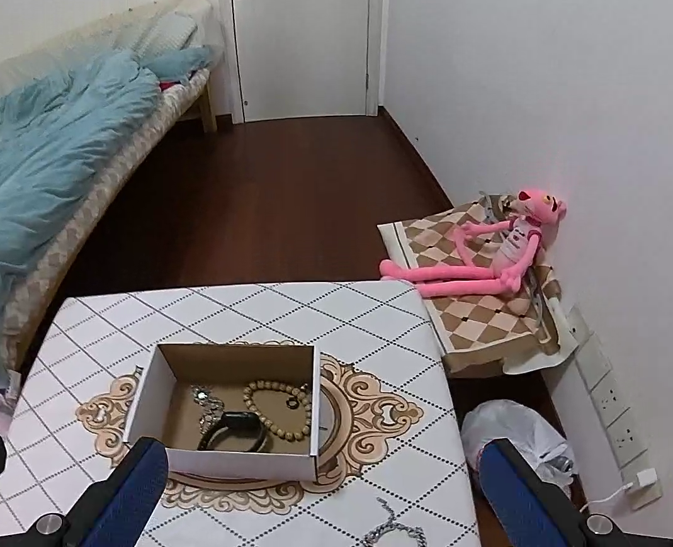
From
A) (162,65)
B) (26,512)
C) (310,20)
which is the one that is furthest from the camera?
(310,20)

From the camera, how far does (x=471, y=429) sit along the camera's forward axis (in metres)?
0.74

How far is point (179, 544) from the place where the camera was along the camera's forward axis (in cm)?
28.1

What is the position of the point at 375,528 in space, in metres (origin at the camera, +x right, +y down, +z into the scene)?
(0.039, 0.234, 0.304)

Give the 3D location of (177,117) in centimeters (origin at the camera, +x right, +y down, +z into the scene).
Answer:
(-66.1, -68.7, 146.7)

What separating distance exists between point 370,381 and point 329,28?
226.6cm

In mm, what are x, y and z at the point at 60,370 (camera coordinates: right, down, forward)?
(-384, 120, 428)

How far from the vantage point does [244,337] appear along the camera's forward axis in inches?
18.85

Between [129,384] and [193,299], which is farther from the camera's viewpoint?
[193,299]

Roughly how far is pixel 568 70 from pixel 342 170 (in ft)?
4.15

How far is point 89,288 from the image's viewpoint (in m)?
1.20

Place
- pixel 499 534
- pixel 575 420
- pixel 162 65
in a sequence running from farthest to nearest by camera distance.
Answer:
pixel 162 65 > pixel 575 420 > pixel 499 534

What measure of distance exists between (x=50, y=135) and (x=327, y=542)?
1.21 metres

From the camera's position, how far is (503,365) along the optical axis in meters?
0.74

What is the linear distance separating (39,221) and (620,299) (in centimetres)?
112.2

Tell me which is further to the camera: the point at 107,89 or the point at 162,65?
the point at 162,65

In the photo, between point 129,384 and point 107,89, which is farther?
point 107,89

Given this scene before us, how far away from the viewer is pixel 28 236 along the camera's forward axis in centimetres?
56.7

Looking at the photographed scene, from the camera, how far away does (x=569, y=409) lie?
2.370 ft

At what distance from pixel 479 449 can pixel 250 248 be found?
1002mm

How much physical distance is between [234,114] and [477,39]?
5.688 ft

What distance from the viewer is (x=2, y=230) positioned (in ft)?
1.67

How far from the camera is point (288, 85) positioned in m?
2.25
